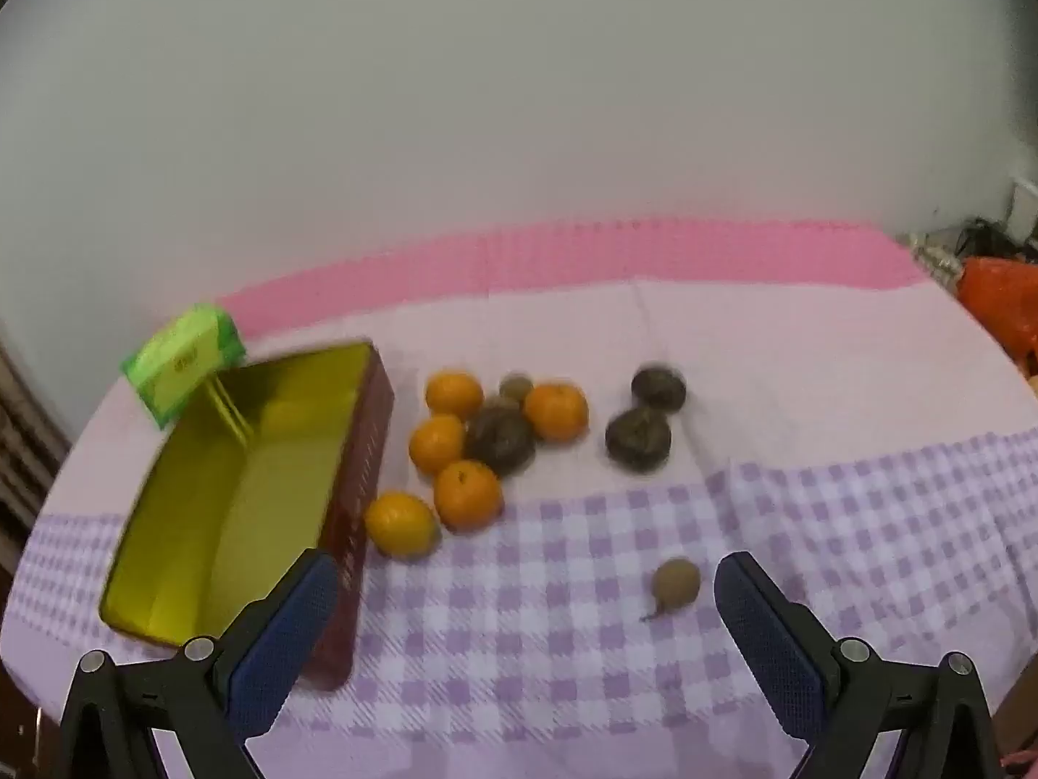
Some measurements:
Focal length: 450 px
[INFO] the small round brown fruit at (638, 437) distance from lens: 27.9 cm
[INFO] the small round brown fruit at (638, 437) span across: 4.4 cm
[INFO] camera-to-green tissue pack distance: 39.6 cm
